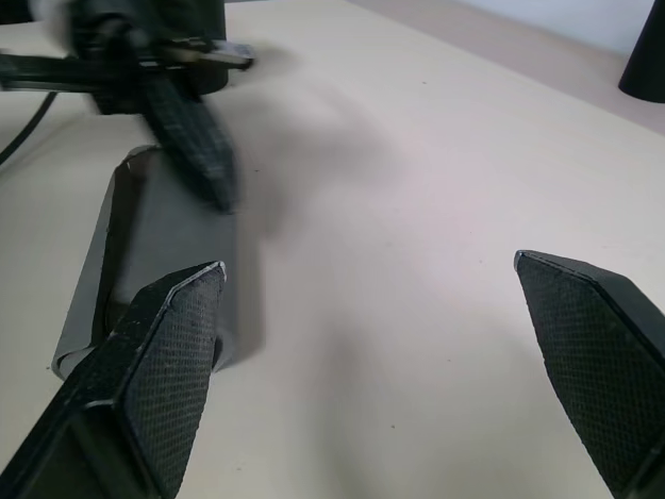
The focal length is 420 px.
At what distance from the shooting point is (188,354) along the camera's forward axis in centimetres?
7.7

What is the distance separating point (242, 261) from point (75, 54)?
126 millimetres

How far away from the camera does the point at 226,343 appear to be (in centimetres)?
17.7

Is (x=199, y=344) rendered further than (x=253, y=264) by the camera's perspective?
No

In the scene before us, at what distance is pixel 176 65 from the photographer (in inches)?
7.73

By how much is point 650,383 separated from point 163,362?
0.240 ft

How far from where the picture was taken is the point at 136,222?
0.579ft

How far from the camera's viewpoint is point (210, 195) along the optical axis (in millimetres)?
194

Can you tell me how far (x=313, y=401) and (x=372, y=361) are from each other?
32 mm

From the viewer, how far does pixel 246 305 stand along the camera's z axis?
0.205 metres

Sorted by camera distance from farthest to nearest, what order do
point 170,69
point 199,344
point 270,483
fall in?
point 170,69, point 270,483, point 199,344

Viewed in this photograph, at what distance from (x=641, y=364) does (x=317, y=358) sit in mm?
138

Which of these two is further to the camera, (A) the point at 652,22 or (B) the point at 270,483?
(A) the point at 652,22

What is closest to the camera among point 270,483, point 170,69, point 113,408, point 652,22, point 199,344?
point 113,408

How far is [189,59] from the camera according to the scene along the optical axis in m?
0.208

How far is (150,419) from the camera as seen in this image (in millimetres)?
62

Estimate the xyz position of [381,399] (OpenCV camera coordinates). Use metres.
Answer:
(0.020, 0.061, 0.171)

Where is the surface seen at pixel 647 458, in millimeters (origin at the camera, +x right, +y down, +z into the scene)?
(46, 30, 61)

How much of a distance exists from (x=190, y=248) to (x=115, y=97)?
85 mm

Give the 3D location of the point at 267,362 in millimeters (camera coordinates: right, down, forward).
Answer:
(-28, 49, 184)

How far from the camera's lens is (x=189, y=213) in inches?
7.80

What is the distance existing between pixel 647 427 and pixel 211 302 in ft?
0.259

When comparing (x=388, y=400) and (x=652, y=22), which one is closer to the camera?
(x=388, y=400)
